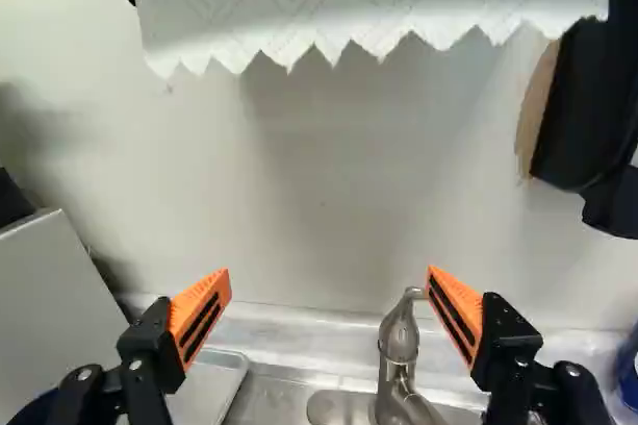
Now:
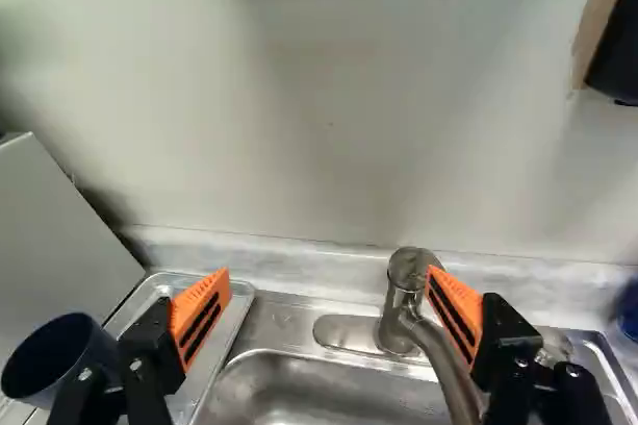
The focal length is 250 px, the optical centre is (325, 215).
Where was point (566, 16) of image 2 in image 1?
[504, 127]
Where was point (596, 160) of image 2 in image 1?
[557, 235]
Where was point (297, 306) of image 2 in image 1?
[290, 381]
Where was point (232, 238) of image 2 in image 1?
[230, 305]
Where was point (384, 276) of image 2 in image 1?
[375, 347]
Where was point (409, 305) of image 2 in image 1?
[401, 379]
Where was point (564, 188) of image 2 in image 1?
[535, 259]
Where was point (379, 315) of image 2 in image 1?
[374, 390]
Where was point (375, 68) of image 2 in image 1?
[358, 164]
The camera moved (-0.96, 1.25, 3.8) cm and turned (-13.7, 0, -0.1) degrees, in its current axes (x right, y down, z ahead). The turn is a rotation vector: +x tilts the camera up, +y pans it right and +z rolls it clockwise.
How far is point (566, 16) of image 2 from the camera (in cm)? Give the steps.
Same point in image 1: (504, 127)
Lens distortion: too large to triangulate
Depth by eye ≈ 20.4 cm
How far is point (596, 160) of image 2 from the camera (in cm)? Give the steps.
Same point in image 1: (557, 235)
Lens distortion: too large to triangulate
Depth by eye ≈ 27.3 cm
